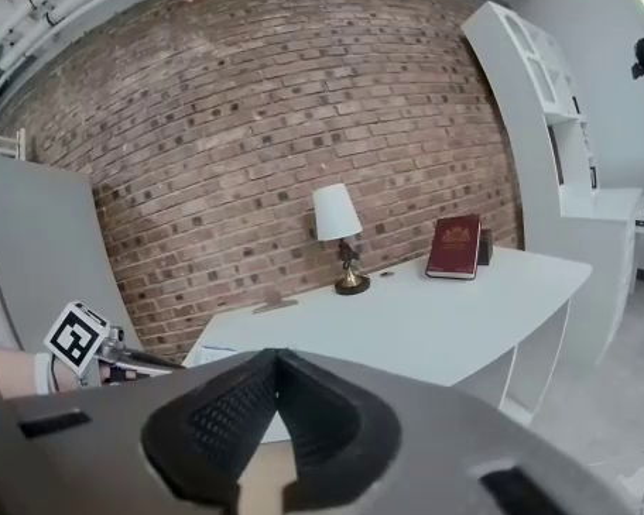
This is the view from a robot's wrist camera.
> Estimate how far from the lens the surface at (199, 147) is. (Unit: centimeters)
68.9 centimeters
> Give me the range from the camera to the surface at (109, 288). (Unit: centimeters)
58.9 centimeters
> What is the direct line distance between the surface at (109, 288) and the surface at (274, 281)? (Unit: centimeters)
69.2 centimeters
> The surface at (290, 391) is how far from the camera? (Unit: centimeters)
9.4 centimeters
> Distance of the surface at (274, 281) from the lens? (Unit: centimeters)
85.0 centimeters
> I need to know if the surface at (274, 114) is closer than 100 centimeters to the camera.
Yes
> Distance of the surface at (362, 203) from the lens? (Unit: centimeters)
86.9 centimeters
